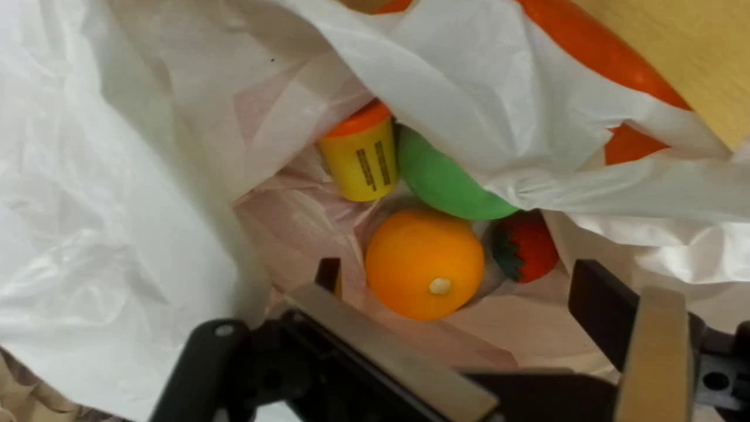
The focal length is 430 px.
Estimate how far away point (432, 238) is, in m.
0.250
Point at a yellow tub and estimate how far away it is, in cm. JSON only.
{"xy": [362, 157], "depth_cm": 21.9}
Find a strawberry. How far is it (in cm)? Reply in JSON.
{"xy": [530, 249], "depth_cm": 28.2}
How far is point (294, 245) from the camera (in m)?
0.285
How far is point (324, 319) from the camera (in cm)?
10.7
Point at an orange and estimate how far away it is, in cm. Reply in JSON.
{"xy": [424, 264], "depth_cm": 24.9}
